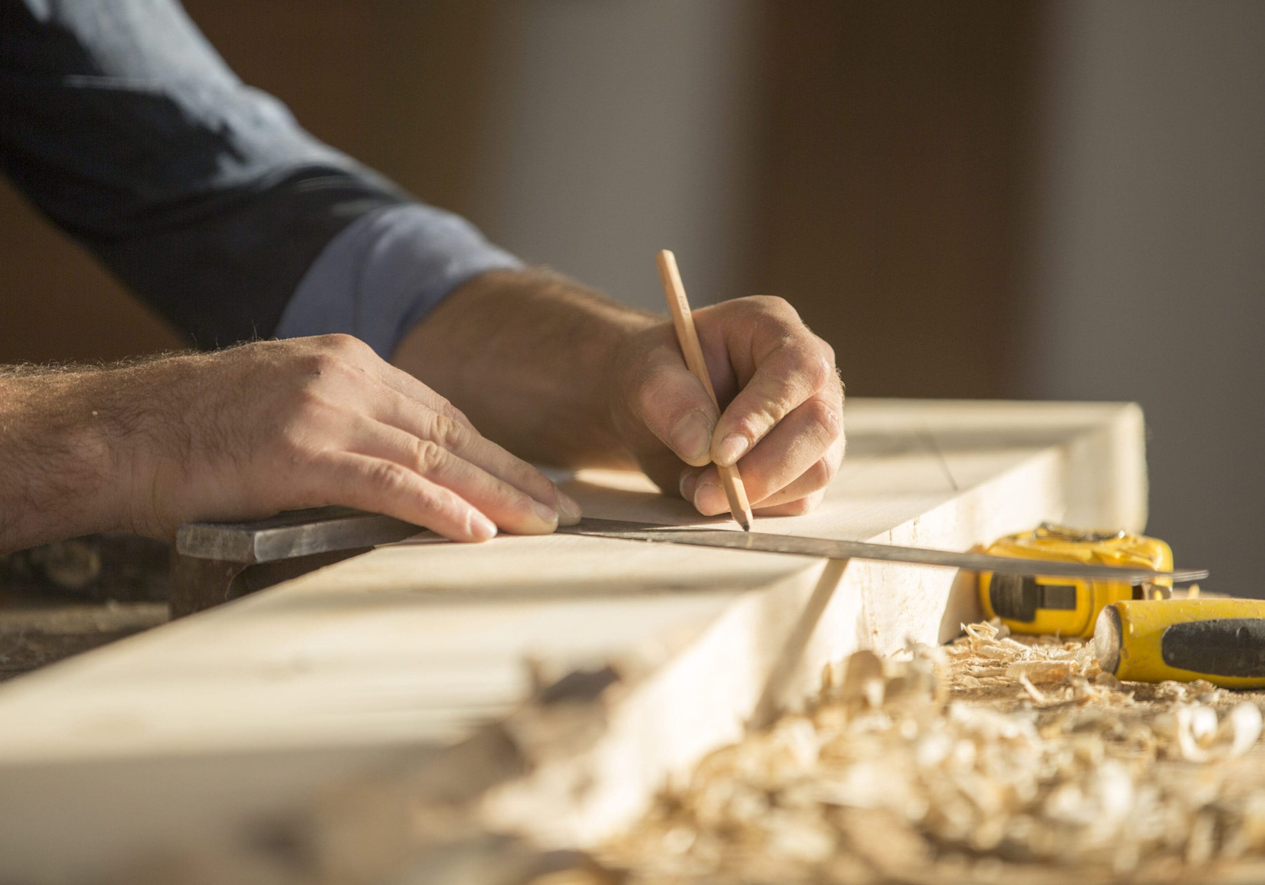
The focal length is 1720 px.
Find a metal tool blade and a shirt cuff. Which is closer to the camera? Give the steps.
Metal tool blade: pixel (388, 529), depth: about 69.5 cm
Shirt cuff: pixel (387, 274), depth: about 95.6 cm
Compare the depths: 69.5 < 95.6
Closer: metal tool blade
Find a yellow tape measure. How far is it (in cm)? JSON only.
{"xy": [1065, 591], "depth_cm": 70.7}
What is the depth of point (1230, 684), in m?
0.641
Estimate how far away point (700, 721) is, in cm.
54.8
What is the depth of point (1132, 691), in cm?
63.8
